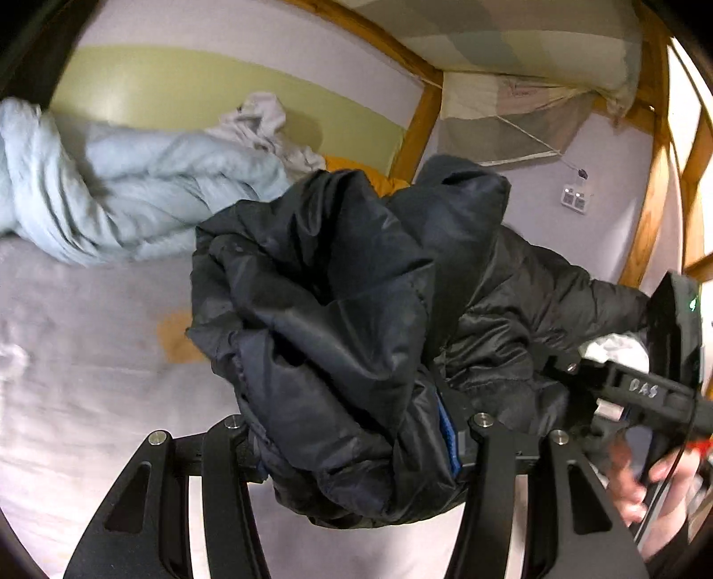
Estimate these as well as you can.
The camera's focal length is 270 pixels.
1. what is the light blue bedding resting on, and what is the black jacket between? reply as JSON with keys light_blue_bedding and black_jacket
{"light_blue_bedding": "on the pale bed-like surface", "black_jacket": "between the gripper's fingers"}
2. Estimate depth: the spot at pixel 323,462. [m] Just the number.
0.064
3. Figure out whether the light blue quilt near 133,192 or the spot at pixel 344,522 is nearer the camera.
spot at pixel 344,522
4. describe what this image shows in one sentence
A wrist or hand-held gripper camera view of a bundled black puffy jacket held up over a pale, bed-like surface, with a light blue quilt behind it and a second gripper held by a person's hand at the right.
